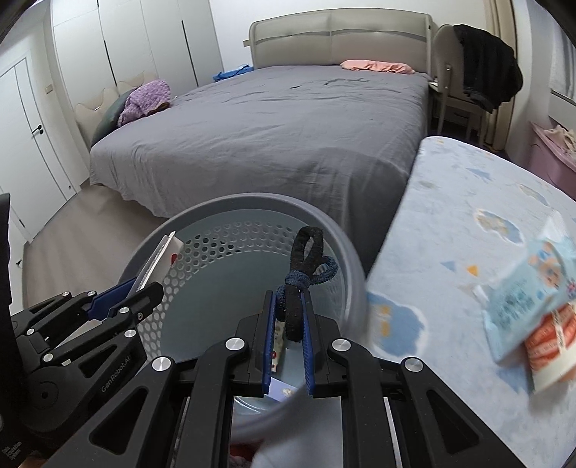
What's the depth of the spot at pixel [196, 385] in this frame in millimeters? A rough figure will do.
I'd estimate 54 millimeters.
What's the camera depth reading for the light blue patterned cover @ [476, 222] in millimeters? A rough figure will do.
That's 230 millimeters.
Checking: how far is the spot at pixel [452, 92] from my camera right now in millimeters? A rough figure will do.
I'd estimate 962 millimeters.
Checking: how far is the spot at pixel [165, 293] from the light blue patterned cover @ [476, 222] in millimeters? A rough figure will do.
Approximately 424 millimeters.
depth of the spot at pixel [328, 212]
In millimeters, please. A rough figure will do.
I'd say 335 millimeters.
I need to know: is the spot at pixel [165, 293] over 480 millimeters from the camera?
no
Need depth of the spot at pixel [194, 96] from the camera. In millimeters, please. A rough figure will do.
I'd estimate 1240 millimeters.
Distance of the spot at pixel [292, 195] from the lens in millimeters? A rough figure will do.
Estimated at 356 millimeters.
